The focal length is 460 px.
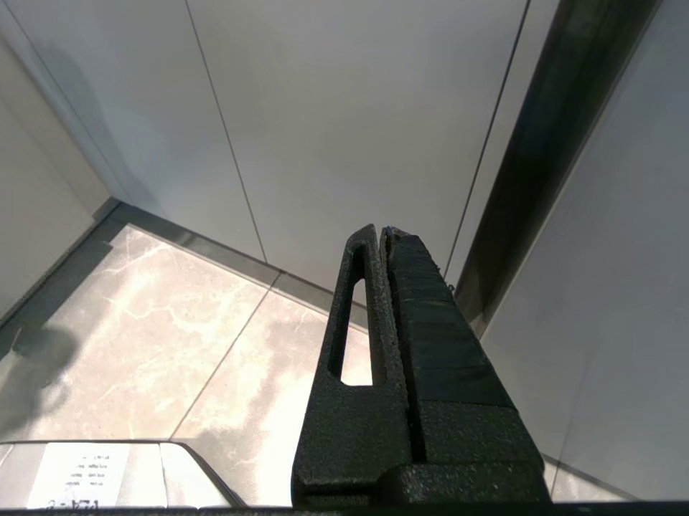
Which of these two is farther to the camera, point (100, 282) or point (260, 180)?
point (100, 282)

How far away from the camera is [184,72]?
523 millimetres

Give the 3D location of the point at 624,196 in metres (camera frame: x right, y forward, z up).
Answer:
(0.168, 0.274, 0.037)

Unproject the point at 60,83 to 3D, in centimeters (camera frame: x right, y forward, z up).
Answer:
(-42.3, 68.1, 26.0)

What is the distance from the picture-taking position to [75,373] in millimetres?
832

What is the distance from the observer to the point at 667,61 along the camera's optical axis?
0.21 metres

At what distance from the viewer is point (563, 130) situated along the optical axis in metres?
0.32

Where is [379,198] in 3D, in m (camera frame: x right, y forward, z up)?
(0.039, 0.524, 0.068)

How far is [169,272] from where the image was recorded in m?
0.93

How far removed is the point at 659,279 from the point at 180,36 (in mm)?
491

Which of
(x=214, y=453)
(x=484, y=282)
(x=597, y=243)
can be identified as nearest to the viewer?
(x=597, y=243)

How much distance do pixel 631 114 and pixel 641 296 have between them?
0.492 feet

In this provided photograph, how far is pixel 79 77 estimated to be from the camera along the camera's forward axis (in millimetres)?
644

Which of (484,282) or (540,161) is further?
(484,282)

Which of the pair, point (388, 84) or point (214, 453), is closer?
point (388, 84)

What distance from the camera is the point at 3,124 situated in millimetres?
669

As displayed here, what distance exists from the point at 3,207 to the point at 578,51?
80.9 cm

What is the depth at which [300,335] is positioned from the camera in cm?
83.6

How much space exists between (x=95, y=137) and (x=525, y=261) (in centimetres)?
71.9

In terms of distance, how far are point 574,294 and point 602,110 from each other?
16.0cm

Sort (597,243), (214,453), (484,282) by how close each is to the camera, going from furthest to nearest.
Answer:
1. (214,453)
2. (484,282)
3. (597,243)

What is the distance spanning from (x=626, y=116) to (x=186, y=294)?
0.82m

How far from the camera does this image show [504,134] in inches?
14.84
